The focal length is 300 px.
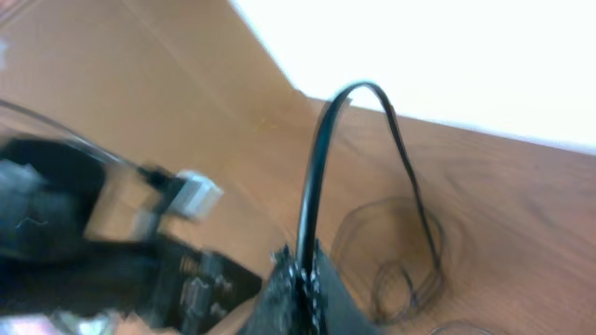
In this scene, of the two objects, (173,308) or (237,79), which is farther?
(237,79)

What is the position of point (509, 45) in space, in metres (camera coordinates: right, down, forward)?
(0.255, -0.144, 0.356)

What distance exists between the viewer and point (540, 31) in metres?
0.320

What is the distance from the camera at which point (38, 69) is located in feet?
2.271

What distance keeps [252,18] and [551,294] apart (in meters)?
0.826

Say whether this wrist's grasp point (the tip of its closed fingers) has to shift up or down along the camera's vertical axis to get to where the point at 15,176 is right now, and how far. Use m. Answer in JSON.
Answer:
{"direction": "up", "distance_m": 0.029}

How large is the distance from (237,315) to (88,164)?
0.166m

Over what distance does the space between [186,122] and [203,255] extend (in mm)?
691

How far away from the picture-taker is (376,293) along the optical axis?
0.406m

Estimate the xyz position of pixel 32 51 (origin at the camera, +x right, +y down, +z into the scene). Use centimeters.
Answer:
(-59.5, -25.9, 67.7)

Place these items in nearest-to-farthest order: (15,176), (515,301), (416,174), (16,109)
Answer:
(15,176) → (515,301) → (416,174) → (16,109)

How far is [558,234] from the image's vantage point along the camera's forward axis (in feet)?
1.086

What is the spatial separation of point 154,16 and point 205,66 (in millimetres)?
168

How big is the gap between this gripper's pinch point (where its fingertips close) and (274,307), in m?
0.031

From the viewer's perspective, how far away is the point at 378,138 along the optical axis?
1.971 ft

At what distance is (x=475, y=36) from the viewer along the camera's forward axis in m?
0.379

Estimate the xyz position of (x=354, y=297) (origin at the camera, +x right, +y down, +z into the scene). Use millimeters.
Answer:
(83, 184, 422)

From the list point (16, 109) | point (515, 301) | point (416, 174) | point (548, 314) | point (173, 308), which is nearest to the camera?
point (173, 308)

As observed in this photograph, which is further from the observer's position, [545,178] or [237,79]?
[237,79]

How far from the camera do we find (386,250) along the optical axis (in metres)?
0.437

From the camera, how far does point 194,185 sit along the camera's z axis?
28.3 cm

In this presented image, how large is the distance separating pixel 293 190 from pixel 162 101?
459mm

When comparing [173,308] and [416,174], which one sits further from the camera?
[416,174]

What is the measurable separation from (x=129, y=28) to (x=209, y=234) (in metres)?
0.543

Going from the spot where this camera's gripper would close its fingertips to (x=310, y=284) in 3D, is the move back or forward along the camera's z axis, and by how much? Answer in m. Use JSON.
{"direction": "back", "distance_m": 0.020}

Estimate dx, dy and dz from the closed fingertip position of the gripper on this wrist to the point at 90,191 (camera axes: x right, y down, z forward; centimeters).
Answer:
(-12.3, -2.0, 8.6)

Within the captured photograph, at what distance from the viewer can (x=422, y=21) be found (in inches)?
16.62
